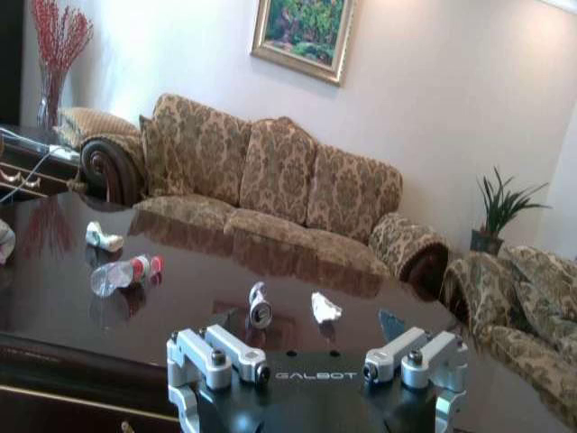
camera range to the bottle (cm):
68.0
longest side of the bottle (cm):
19.7
